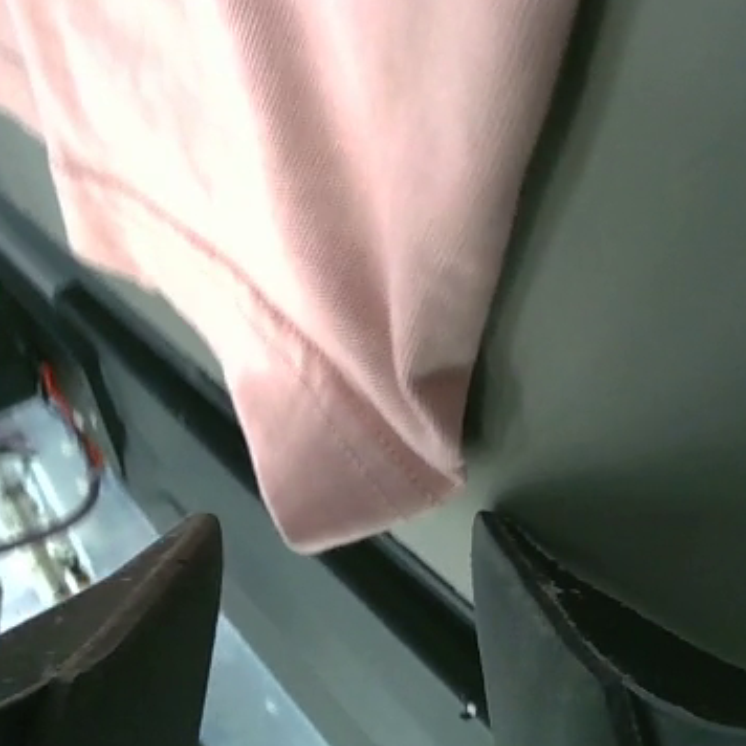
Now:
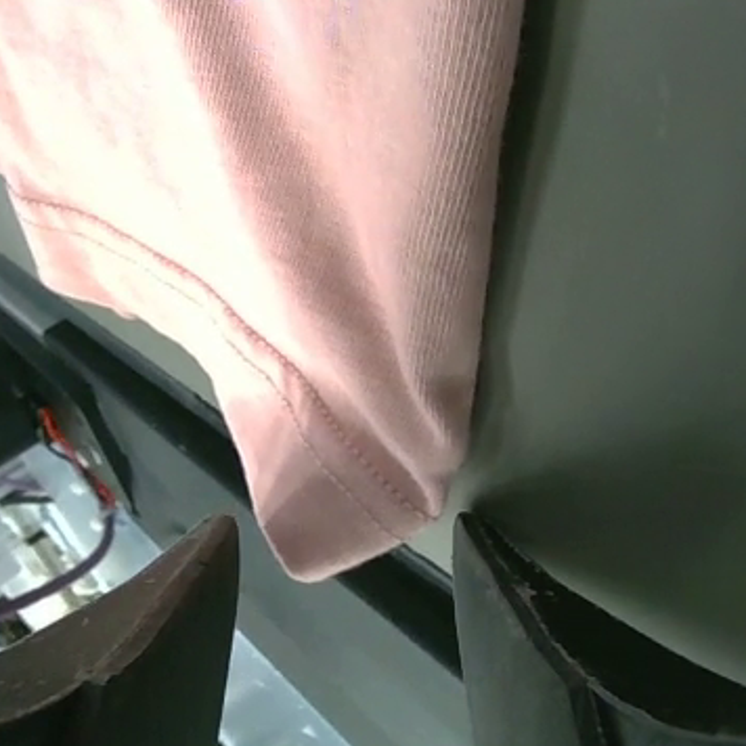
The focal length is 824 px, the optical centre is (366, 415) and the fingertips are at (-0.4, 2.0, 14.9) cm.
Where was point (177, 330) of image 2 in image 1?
[196, 307]
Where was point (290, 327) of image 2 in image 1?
[310, 319]
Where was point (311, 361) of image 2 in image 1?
[331, 349]
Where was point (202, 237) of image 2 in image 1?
[234, 228]
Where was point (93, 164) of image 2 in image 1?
[136, 145]
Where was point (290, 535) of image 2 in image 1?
[294, 504]
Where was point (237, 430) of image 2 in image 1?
[245, 405]
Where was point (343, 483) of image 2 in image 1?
[358, 458]
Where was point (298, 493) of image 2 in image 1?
[309, 464]
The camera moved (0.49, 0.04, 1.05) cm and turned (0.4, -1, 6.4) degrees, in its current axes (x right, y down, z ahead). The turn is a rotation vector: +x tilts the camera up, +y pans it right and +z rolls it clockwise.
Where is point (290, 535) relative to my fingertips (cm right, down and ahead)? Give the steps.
Same point in image 1: (294, 504)
Lens distortion: small
With the camera's turn undone = (294, 504) rotated by (-0.4, 1, -6.4) degrees = (319, 516)
Disparity in x = 319 - 290 = 29 px
Pixels from centre = 319 - 366 = -47 px
Depth = (focal length · move right - pixels from centre · move ahead) / disparity = (824 · 0.49 - (-47) · 1.05) / 29 = (403.76 - (-49.35)) / 29 = 453.11 / 29 = 15.6 cm
Right of the camera = (x - centre x) · depth / focal length = (290 - 366) · 15.6 / 824 = -1.4 cm
Down from the camera = (y - centre y) · depth / focal length = (535 - 415) · 15.6 / 824 = 2.3 cm
From the fingertips = (right, down, depth) - fingertips = (-1.4, 2.3, 15.6) - (-0.4, 2.0, 14.9) = (-1.0, 0.3, 0.7) cm
Between the fingers? yes
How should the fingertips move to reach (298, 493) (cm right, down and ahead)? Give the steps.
Same point in image 1: (309, 464)
Lens distortion: small
With the camera's turn undone = (309, 464) rotated by (-0.4, 1, -6.4) degrees = (330, 475)
Disparity in x = 330 - 298 = 32 px
Pixels from centre = 330 - 366 = -36 px
Depth = (focal length · move right - pixels from centre · move ahead) / disparity = (824 · 0.49 - (-36) · 1.05) / 32 = (403.76 - (-37.8)) / 32 = 441.56 / 32 = 13.8 cm
Right of the camera = (x - centre x) · depth / focal length = (298 - 366) · 13.8 / 824 = -1.1 cm
Down from the camera = (y - centre y) · depth / focal length = (493 - 415) · 13.8 / 824 = 1.3 cm
From the fingertips = (right, down, depth) - fingertips = (-1.1, 1.3, 13.8) - (-0.4, 2.0, 14.9) = (-0.7, -0.7, -1.1) cm
Between the fingers? maybe
